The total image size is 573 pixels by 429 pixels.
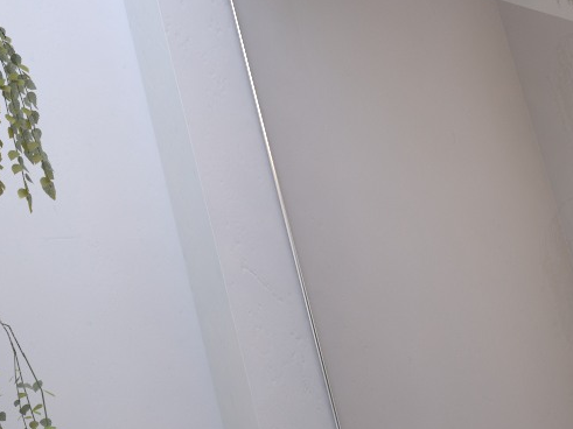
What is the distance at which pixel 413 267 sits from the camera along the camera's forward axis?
3.03m

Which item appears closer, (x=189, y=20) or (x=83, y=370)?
(x=83, y=370)

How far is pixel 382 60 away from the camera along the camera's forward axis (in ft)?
10.4

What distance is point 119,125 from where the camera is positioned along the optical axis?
3.56 metres

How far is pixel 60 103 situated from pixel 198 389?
1.01 meters

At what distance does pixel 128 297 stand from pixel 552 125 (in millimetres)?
1457

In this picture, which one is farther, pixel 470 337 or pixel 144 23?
pixel 144 23

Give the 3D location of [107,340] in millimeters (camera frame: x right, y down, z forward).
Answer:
(-519, 391, 3206)

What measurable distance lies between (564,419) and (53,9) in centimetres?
217

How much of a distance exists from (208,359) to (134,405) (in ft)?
0.98

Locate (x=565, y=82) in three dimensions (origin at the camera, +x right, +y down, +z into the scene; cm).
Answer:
(72, -36, 258)

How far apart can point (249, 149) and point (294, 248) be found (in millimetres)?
379

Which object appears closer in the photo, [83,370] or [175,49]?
[83,370]

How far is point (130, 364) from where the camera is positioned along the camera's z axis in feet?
10.5

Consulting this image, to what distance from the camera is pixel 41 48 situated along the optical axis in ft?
11.5

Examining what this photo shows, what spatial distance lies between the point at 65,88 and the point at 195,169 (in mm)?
475

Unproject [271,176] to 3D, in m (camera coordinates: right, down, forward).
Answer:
(-0.05, -0.13, 3.59)

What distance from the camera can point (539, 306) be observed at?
8.62 feet

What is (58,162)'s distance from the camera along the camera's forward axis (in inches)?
133

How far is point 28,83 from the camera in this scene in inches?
81.5

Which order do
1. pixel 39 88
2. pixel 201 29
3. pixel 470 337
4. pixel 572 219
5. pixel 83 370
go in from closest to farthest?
1. pixel 572 219
2. pixel 470 337
3. pixel 83 370
4. pixel 39 88
5. pixel 201 29

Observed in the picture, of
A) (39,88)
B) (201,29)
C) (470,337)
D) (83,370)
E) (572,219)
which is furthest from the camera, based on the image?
(201,29)

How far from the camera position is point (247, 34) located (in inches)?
146
